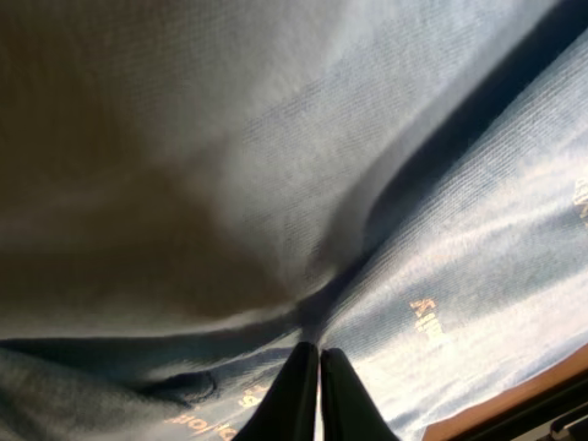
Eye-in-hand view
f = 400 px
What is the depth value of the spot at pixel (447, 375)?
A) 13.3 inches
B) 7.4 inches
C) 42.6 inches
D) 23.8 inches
B
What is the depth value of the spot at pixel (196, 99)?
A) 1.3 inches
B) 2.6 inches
B
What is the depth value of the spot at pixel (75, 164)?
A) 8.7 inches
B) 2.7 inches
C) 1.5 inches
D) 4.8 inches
B
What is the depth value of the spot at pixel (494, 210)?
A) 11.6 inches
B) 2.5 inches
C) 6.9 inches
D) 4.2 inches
D
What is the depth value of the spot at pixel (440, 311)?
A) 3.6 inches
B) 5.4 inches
B
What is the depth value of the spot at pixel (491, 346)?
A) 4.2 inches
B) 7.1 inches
B
